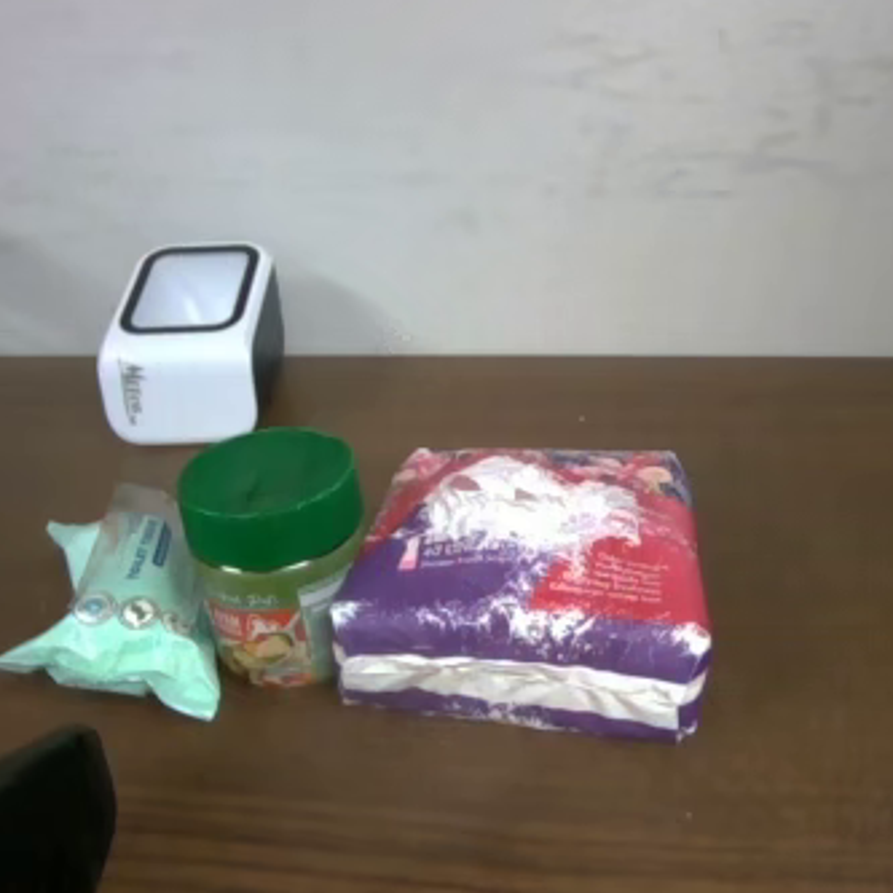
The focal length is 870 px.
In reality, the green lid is 0.060 m wide.
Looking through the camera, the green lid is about 0.309 m away.
